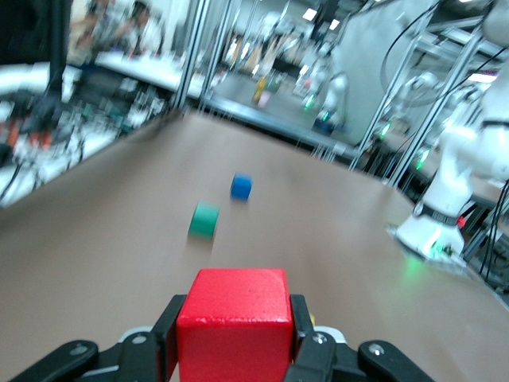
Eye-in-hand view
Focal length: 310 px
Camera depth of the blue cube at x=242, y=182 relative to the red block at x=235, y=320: farther.
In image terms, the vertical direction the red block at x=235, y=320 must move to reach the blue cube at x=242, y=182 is up.
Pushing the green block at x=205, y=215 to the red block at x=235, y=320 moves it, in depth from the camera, closer
